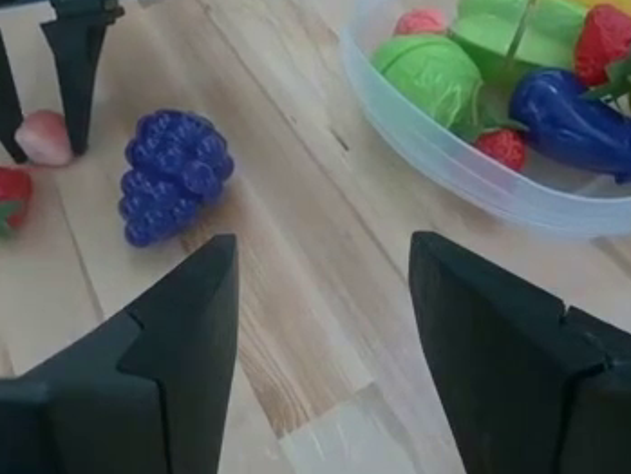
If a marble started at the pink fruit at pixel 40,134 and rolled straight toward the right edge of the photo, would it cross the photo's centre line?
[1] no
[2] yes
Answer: 2
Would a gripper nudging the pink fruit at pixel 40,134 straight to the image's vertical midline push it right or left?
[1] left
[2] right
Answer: 2
